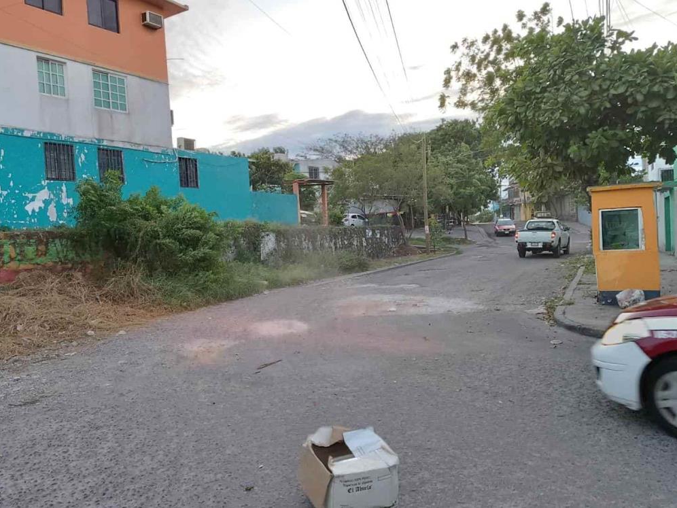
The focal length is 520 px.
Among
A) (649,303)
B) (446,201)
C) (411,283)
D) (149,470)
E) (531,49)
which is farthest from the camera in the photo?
(446,201)

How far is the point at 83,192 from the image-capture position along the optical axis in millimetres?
11399

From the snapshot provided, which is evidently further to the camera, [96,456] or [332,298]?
[332,298]

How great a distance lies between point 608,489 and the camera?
3142 millimetres

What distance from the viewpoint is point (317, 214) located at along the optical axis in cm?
2836

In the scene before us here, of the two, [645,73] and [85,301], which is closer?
[645,73]

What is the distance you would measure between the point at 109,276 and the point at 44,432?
797cm

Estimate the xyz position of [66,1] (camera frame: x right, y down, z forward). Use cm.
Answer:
(-880, -818, 1711)

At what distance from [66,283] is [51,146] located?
6.45m

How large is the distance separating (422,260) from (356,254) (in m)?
3.74

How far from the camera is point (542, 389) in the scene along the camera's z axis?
510 centimetres

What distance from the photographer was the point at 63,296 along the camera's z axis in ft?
33.9

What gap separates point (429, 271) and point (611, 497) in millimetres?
15735

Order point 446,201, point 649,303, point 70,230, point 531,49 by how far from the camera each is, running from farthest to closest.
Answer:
point 446,201, point 70,230, point 531,49, point 649,303

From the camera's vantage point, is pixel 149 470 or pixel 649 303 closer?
pixel 149 470

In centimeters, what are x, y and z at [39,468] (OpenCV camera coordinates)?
(-212, 152, 375)

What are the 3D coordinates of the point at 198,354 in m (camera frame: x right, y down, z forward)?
(-1.91, 1.37, 7.14)

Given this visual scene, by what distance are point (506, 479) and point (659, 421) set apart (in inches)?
58.3

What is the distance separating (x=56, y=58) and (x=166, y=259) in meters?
9.28

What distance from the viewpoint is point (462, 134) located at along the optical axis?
166 feet

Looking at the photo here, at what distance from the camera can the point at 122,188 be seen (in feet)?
56.9

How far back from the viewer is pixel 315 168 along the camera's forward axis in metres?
54.1

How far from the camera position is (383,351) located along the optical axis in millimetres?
6895
